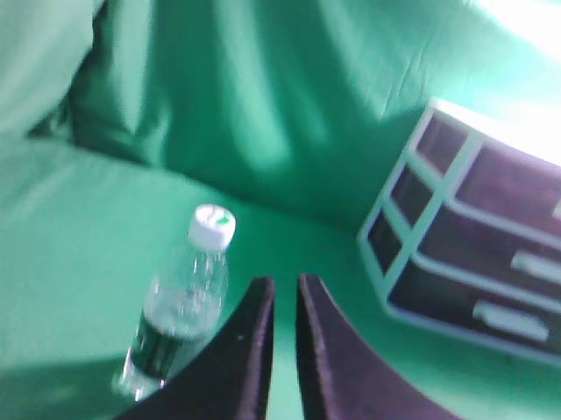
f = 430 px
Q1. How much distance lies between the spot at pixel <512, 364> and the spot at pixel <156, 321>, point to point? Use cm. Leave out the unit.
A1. 55.1

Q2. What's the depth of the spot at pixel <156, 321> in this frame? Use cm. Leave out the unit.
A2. 33.0

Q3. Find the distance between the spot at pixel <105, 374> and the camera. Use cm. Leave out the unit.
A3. 37.6

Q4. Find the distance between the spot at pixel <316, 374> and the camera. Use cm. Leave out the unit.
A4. 7.6

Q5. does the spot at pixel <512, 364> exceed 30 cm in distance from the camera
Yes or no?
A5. Yes.

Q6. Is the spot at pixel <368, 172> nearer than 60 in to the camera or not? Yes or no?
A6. Yes.

